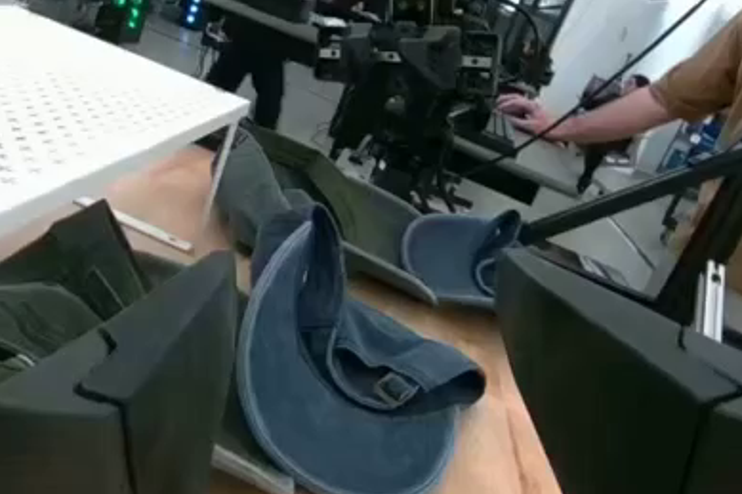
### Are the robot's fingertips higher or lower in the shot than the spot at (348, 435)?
Higher

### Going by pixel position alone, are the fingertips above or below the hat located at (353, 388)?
Above

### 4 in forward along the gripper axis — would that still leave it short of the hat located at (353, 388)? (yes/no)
Yes

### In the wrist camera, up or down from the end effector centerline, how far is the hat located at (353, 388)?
Down: 8.4 in

